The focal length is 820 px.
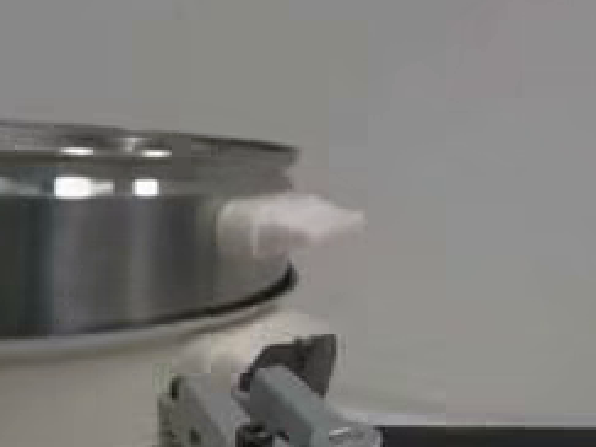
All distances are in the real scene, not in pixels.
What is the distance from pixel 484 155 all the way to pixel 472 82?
6.1 cm

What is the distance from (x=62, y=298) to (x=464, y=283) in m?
0.403

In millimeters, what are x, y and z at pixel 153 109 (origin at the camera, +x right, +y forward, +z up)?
(-126, 762, 103)

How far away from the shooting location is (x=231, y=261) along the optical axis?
1.197ft

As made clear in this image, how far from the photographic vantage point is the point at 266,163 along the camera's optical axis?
39.0 cm

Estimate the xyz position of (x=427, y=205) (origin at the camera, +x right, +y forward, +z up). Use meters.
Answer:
(0.108, 0.667, 0.015)

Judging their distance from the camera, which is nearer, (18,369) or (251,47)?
(18,369)

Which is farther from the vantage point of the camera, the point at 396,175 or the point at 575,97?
the point at 396,175

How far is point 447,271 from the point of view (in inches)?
26.18

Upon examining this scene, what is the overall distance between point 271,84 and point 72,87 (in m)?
0.198

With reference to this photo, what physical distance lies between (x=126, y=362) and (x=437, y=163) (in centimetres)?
38.0

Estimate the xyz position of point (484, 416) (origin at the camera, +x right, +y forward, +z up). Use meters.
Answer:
(0.153, 0.662, -0.158)

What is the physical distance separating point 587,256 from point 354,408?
23.4 centimetres

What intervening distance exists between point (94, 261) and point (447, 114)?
1.296ft

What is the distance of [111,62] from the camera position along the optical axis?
775 millimetres

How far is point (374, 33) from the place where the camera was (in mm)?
673

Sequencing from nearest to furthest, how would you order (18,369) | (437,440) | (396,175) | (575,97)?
(437,440), (18,369), (575,97), (396,175)

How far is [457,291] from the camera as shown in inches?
26.11

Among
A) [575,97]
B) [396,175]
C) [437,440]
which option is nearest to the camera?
[437,440]

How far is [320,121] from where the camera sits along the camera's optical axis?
699 mm

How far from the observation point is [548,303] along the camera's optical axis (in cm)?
63.3

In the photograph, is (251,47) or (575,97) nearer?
(575,97)

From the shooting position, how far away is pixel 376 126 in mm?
679
